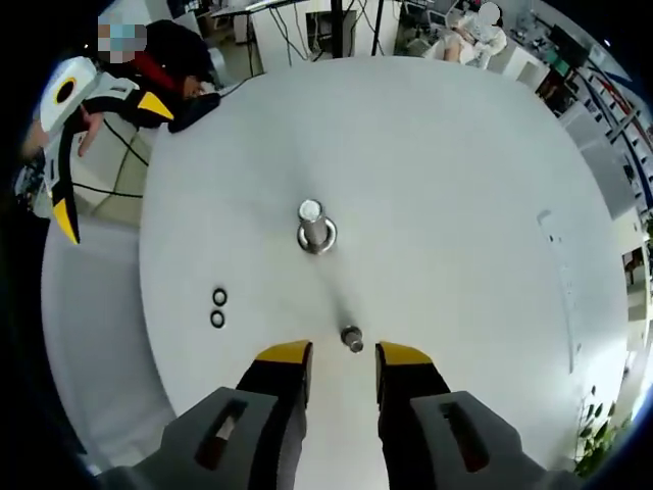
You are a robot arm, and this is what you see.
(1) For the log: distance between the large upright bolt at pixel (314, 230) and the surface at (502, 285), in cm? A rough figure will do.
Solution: 22 centimeters
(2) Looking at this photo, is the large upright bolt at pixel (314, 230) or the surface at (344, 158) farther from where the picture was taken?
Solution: The surface at (344, 158)
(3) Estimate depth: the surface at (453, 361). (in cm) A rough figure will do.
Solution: 18 centimeters
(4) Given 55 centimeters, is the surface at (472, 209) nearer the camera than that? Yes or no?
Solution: Yes
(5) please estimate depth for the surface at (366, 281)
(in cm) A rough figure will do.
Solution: 20 centimeters
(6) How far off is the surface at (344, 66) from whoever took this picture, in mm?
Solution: 310 millimeters
